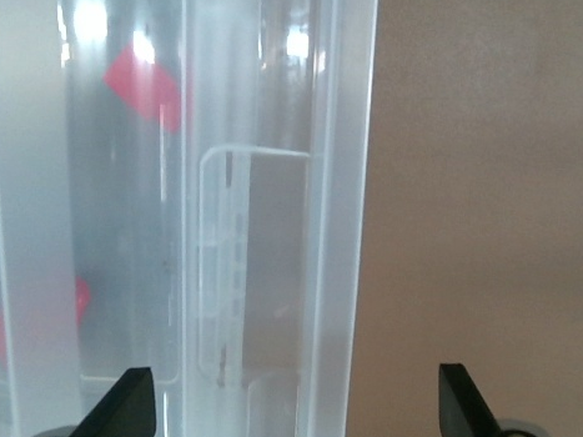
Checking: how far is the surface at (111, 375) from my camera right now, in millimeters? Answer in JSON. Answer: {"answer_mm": 348}
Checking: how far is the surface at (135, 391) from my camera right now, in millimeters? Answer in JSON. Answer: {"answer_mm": 142}
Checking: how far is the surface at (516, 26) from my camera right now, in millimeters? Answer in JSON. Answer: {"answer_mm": 295}
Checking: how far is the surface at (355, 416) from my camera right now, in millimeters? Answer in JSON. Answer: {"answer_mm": 371}
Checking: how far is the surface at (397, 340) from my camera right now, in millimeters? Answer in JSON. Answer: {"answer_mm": 354}
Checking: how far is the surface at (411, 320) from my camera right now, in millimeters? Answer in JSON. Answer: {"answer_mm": 350}
